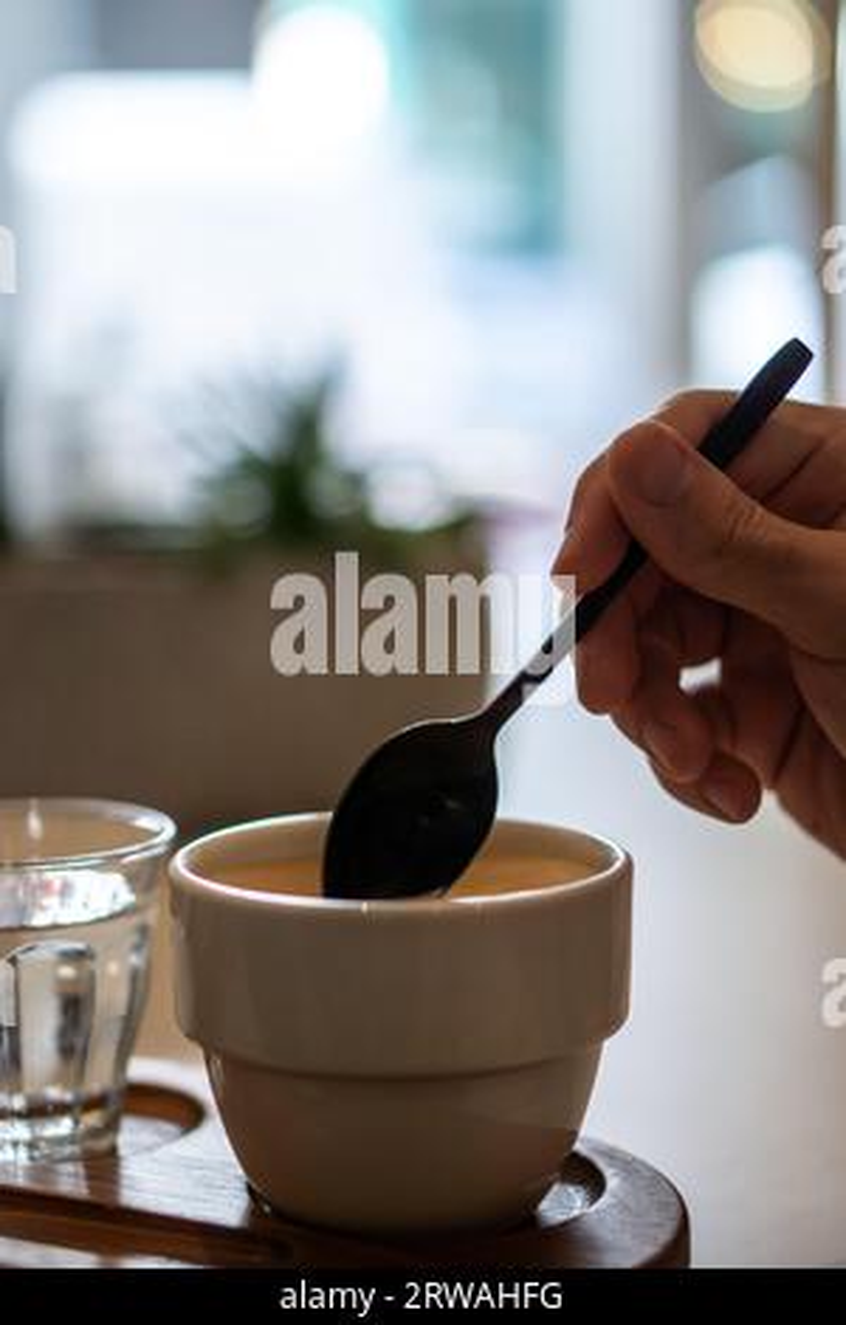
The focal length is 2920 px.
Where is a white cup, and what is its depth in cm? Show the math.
Pixel: (399, 1030)
Opposite edges: (179, 1019), (607, 1036)
Apparent size = sqrt((607 - 179)**2 + (1036 - 1019)**2) = 428 px
Actual size ~ 7.1 cm
Depth = focal length * actual size / apparent size = 2920 * 7.1 / 428 = 48.4 cm
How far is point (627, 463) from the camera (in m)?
0.556
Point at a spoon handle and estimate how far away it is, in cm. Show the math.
Pixel: (635, 553)
Opposite edges: (494, 725), (805, 345)
Apparent size = sqrt((805 - 494)**2 + (725 - 345)**2) = 491 px
Actual size ~ 9.4 cm
Depth = focal length * actual size / apparent size = 2920 * 9.4 / 491 = 55.9 cm
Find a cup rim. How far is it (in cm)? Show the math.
Pixel: (401, 903)
Opposite edges: (170, 875), (627, 864)
Apparent size = sqrt((627 - 170)**2 + (875 - 864)**2) = 457 px
Actual size ~ 7.8 cm
Depth = focal length * actual size / apparent size = 2920 * 7.8 / 457 = 49.8 cm
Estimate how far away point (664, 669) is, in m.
0.655
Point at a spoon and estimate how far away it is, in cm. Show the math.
Pixel: (455, 759)
Opposite edges: (342, 895), (805, 348)
Apparent size = sqrt((805 - 342)**2 + (895 - 348)**2) = 717 px
Actual size ~ 13.1 cm
Depth = focal length * actual size / apparent size = 2920 * 13.1 / 717 = 53.4 cm
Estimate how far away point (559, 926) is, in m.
0.484
